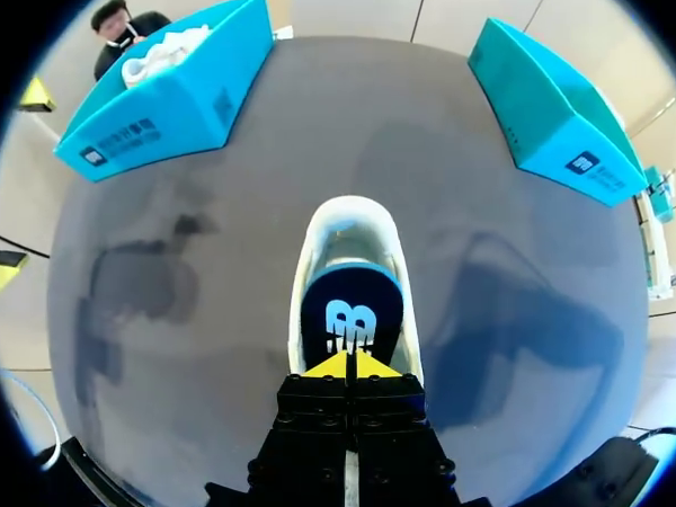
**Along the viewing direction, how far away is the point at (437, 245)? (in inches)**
9.1 inches

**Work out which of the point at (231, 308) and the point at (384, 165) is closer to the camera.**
The point at (231, 308)

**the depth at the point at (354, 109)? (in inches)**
10.8 inches

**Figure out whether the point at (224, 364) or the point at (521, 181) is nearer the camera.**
The point at (224, 364)

